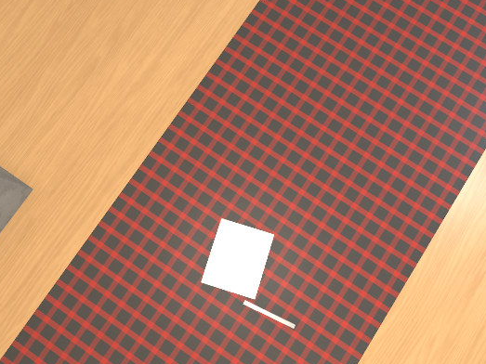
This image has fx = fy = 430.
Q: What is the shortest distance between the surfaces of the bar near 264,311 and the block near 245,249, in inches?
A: 0.4
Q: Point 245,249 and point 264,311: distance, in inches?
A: 5.7
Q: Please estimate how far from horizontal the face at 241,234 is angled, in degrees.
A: 0
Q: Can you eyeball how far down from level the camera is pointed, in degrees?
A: 79
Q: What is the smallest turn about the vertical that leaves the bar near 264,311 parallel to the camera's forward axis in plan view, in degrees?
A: 63
